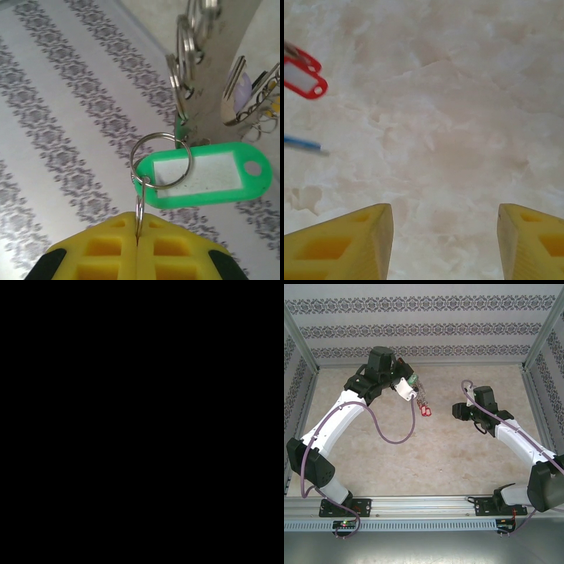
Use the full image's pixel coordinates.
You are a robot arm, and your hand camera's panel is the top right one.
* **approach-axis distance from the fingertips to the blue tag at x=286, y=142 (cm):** 20.8
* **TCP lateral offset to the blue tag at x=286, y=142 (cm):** left by 18.2
